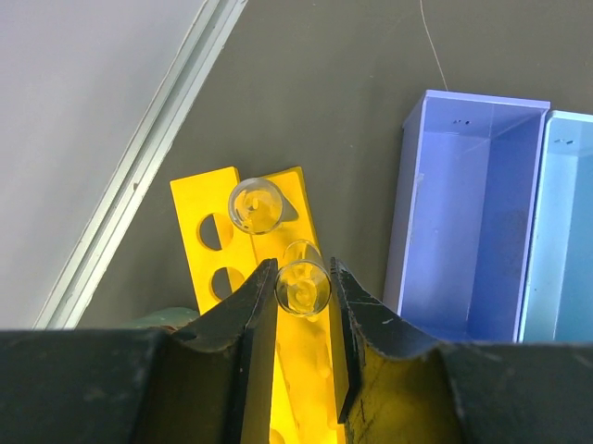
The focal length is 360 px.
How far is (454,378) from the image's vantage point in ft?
0.10

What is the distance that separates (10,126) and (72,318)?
0.18 meters

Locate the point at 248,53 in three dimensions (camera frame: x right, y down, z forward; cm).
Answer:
(-4.4, -14.3, 30.4)

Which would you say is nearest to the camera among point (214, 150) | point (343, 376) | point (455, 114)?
point (343, 376)

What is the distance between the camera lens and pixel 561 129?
23.8 cm

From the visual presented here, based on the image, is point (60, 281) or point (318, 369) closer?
point (318, 369)

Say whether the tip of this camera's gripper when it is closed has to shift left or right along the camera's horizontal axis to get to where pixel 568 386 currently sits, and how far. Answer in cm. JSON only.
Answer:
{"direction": "right", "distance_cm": 2.2}

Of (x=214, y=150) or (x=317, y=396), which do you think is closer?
(x=317, y=396)

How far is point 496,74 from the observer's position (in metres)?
0.29

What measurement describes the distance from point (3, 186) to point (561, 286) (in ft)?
1.38

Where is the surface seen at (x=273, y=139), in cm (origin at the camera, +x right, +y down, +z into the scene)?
(-2.3, -6.9, 30.1)

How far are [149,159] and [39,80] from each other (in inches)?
4.70

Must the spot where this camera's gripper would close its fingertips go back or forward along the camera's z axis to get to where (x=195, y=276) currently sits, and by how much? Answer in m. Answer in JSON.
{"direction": "forward", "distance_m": 0.062}

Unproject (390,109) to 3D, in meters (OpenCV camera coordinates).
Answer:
(0.074, -0.093, 0.298)

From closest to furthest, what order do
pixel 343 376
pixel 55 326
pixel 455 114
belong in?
pixel 343 376, pixel 455 114, pixel 55 326

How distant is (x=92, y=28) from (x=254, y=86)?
0.12m

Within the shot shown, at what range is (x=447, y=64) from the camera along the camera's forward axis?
0.974 feet

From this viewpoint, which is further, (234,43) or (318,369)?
(234,43)

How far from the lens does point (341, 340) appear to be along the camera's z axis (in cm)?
9.3

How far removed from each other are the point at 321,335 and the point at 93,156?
0.25m

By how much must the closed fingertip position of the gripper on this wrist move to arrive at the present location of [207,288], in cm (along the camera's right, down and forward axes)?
(-5.6, 1.9, 6.2)

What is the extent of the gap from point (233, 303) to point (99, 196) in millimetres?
313

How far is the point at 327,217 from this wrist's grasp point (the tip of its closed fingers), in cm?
15.2

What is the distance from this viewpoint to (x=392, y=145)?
0.30 m

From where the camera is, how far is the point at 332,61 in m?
0.30

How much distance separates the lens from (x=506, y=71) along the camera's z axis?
29.5cm

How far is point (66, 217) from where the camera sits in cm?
32.0
